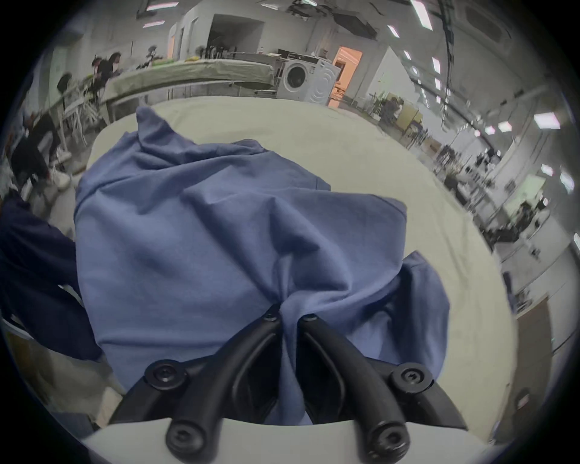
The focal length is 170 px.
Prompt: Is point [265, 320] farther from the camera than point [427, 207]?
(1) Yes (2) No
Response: (2) No

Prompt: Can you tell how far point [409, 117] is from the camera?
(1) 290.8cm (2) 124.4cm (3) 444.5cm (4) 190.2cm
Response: (3) 444.5cm

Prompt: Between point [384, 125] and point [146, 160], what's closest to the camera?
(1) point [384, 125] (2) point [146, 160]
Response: (2) point [146, 160]

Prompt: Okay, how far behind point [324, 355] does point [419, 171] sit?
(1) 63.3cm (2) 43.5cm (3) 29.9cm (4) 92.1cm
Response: (2) 43.5cm

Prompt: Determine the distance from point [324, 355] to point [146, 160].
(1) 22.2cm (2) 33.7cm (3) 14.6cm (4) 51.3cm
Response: (1) 22.2cm

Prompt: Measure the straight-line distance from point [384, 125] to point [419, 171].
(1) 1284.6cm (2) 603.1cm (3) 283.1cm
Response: (2) 603.1cm

